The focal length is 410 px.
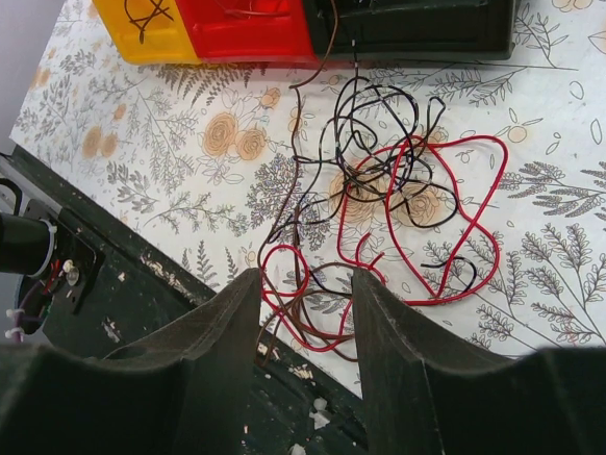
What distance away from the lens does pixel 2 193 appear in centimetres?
60.8

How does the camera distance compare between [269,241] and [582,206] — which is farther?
[269,241]

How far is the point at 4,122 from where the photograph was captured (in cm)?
66.2

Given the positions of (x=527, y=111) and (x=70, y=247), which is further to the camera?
(x=70, y=247)

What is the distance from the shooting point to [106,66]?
49.5 centimetres

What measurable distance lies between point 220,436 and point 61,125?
0.564 metres

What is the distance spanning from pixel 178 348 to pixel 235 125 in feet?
0.935

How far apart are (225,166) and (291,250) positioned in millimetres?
102

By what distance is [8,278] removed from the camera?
0.530 metres

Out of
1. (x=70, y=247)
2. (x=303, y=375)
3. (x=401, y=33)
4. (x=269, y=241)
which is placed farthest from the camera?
(x=70, y=247)

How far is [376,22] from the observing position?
228 millimetres

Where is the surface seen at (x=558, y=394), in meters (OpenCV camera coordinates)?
(0.020, 0.013, 0.031)

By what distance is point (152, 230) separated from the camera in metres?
0.373

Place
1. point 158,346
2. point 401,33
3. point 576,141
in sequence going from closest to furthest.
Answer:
point 158,346, point 576,141, point 401,33

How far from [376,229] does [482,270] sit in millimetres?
65

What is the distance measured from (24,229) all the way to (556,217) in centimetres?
47.9

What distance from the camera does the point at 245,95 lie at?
1.118ft

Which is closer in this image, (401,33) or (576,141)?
(576,141)

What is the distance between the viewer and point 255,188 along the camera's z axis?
12.25 inches

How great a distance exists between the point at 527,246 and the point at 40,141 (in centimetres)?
60.8

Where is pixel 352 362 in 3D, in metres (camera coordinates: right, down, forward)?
(0.029, 0.079, 0.239)

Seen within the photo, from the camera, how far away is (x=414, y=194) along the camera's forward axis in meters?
0.223

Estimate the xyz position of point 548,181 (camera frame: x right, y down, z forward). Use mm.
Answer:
(122, -23, 200)
